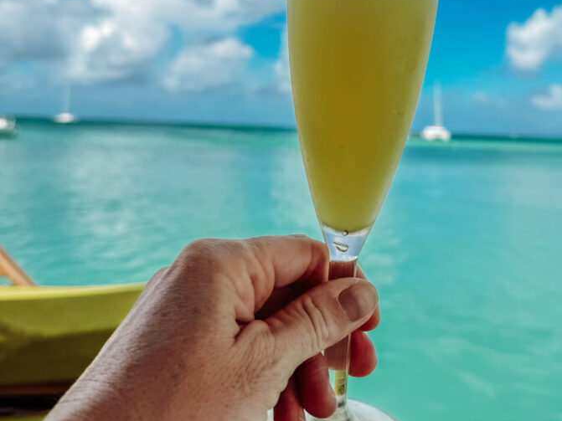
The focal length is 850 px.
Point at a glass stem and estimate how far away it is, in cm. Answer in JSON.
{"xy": [342, 345], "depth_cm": 28.8}
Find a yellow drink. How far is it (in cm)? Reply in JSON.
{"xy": [355, 87], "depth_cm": 27.3}
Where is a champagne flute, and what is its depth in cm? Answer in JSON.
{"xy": [356, 110], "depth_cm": 27.5}
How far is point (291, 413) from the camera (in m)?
0.297
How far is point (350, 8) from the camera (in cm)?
26.9
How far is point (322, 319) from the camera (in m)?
0.263
